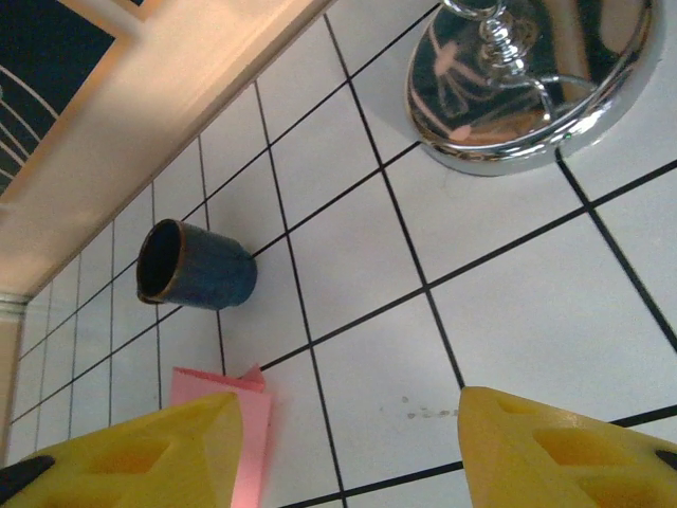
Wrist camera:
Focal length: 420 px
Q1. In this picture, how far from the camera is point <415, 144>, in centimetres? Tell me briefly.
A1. Point <415, 144> has a depth from the camera of 29.7 centimeters.

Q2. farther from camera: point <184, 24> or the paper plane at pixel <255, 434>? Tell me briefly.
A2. Depth comparison of point <184, 24> and the paper plane at pixel <255, 434>: the farther is point <184, 24>.

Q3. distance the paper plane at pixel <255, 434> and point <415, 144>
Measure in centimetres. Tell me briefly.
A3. The 3D distance between the paper plane at pixel <255, 434> and point <415, 144> comes to 24.1 centimeters.

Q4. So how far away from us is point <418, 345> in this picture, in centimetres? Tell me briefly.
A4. Point <418, 345> appears at a camera distance of 25.8 centimeters.

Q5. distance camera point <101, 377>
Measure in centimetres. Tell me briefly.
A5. From the viewpoint of this photo, point <101, 377> is 49.6 centimeters away.

